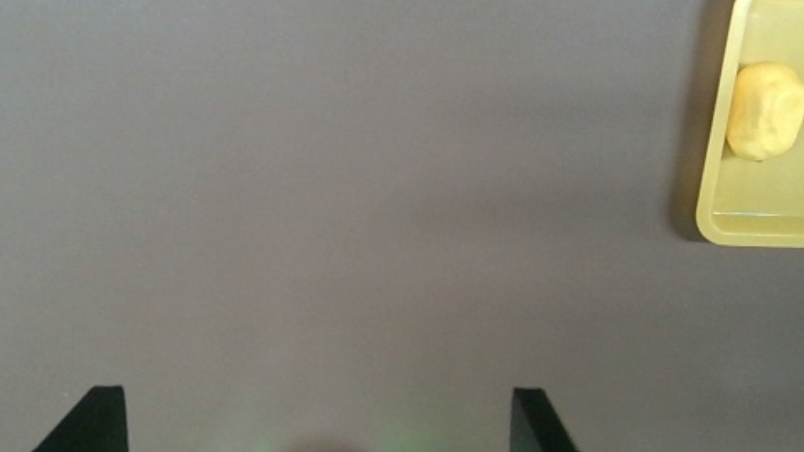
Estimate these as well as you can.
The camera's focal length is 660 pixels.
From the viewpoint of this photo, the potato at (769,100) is 59.2 centimetres away.
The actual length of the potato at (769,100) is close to 9.1 centimetres.
